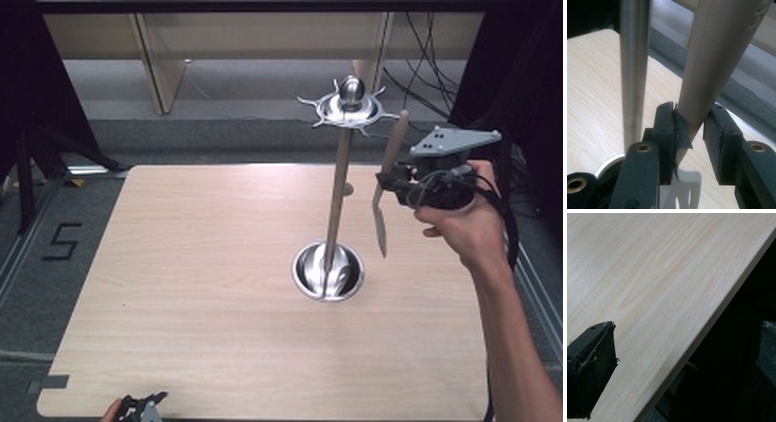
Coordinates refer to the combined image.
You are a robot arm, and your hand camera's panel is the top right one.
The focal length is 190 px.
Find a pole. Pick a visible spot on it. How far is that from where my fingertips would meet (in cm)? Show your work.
Where the fingertips would meet: pixel (686, 115), depth ≈ 11.2 cm
Pole: pixel (634, 65), depth ≈ 13.7 cm
Ahead = object depth - fingertip depth = 13.7 - 11.2 = 2.5 cm
Right of the fingertips ≈ -3.5 cm
Down from the fingertips ≈ -3.4 cm
Total distance = sqrt(ahead^2 + right^2 + down^2) = sqrt(2.5^2 + (-3.5)^2 + (-3.4)^2) = 5.5 cm
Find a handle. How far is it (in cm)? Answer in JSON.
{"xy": [722, 61], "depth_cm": 6.5}
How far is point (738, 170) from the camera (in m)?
0.074
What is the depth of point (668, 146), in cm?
7.7
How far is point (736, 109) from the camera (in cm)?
151.1
